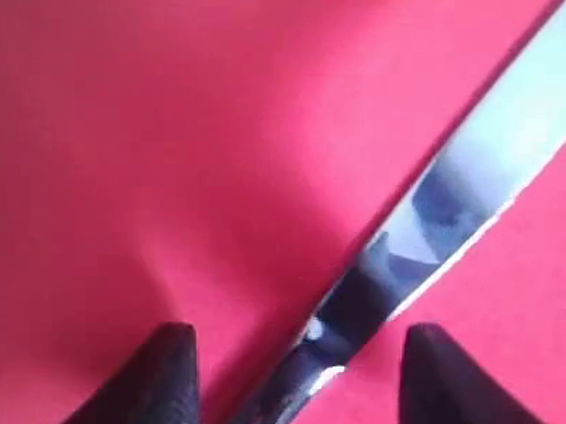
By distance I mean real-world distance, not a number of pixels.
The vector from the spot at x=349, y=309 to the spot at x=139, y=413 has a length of 5.4 cm.
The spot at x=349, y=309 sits 13.2 cm from the camera.
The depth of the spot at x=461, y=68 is 12.7 cm.
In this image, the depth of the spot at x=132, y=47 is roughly 12.4 cm.
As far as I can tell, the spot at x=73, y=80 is 12.4 cm from the camera.
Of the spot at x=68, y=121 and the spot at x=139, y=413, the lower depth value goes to the spot at x=139, y=413.
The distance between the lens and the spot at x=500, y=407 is 8.9 cm.
